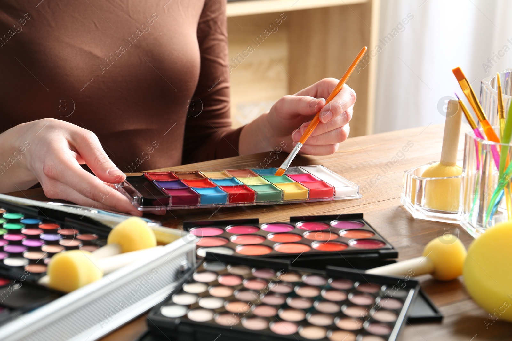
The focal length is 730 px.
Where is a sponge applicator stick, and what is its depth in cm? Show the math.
Location: (87, 268)
Endpoints: (38, 281), (161, 249)
Size in pixels = sqrt((161 - 38)^2 + (281 - 249)^2) = 127 px
Physical size: about 8.3 cm
Distance from the camera = focal length * physical size / size in pixels = 730 * 8.3 / 127 = 47.7 cm
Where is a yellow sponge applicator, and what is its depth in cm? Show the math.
Location: (446, 167)
Endpoints: (439, 210), (455, 100)
Size in pixels = sqrt((455 - 439)^2 + (210 - 100)^2) = 111 px
Physical size: about 9.6 cm
Distance from the camera = focal length * physical size / size in pixels = 730 * 9.6 / 111 = 63.1 cm
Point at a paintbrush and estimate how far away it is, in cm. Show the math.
Location: (318, 114)
Endpoints: (277, 176), (366, 47)
Size in pixels = sqrt((366 - 277)^2 + (176 - 47)^2) = 157 px
Physical size: about 16.0 cm
Distance from the camera = focal length * physical size / size in pixels = 730 * 16.0 / 157 = 74.4 cm
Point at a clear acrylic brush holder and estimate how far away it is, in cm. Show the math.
Location: (432, 195)
Endpoints: (403, 183), (460, 207)
Size in pixels = sqrt((460 - 403)^2 + (207 - 183)^2) = 62 px
Physical size: about 5.4 cm
Distance from the camera = focal length * physical size / size in pixels = 730 * 5.4 / 62 = 63.6 cm
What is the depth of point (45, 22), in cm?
83.3
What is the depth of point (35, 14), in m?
0.829
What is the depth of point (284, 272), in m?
0.530
